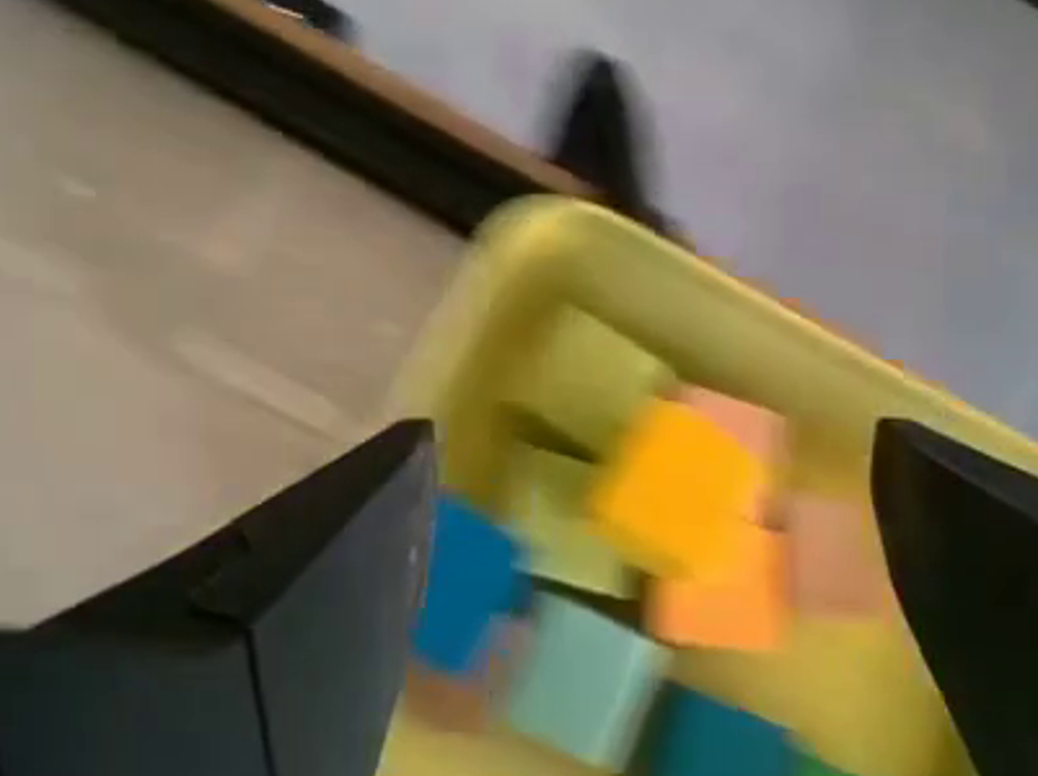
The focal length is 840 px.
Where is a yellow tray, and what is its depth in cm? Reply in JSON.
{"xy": [845, 689], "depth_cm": 22.8}
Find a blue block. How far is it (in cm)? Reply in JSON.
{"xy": [477, 578], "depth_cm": 16.9}
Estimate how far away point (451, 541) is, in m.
0.17
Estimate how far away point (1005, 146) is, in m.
1.38
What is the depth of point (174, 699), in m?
0.05
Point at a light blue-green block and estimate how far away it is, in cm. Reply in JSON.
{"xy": [586, 681], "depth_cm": 18.9}
